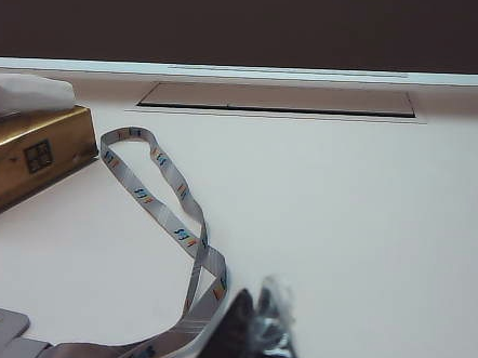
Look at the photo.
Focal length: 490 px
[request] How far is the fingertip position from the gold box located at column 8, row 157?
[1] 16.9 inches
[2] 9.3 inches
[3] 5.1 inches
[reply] [1]
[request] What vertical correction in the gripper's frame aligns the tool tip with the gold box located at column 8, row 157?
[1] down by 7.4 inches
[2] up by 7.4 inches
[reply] [1]
